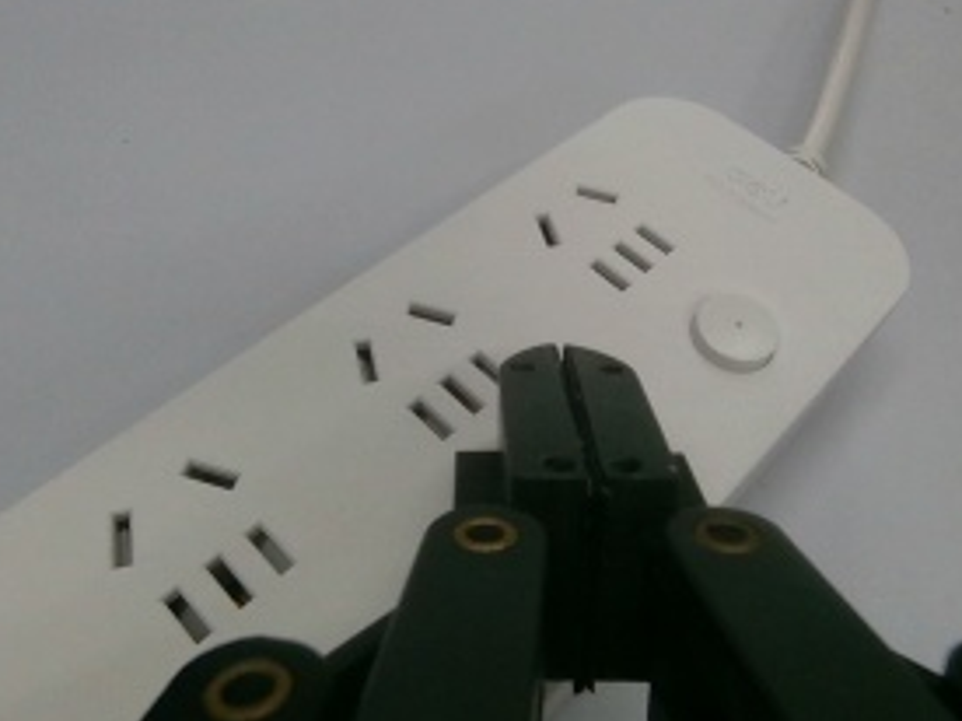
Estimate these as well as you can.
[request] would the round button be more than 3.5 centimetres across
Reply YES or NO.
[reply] NO
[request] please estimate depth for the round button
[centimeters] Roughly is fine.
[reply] 12 centimetres
